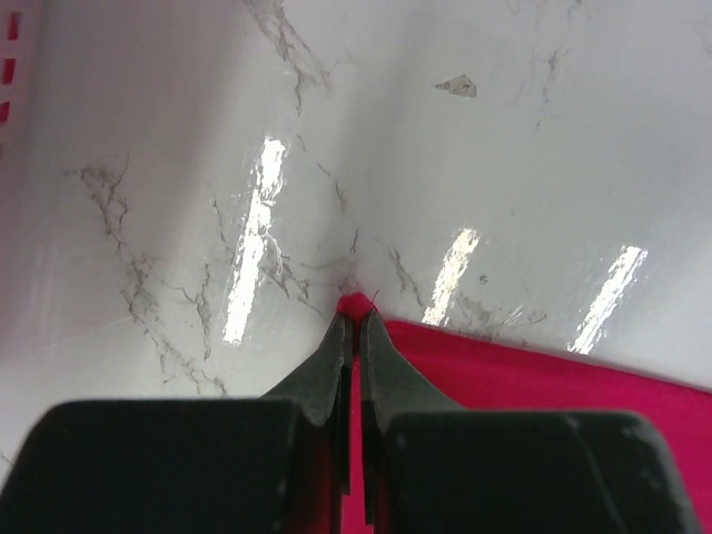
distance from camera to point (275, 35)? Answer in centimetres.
approx. 11.9 centimetres
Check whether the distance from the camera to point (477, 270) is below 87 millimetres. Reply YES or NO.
NO
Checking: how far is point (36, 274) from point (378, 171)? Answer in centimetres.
approx. 12.0 centimetres
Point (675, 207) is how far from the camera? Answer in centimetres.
approx. 13.9 centimetres
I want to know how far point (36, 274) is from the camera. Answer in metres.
approx. 0.145 metres
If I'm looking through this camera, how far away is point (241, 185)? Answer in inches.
approx. 5.3 inches
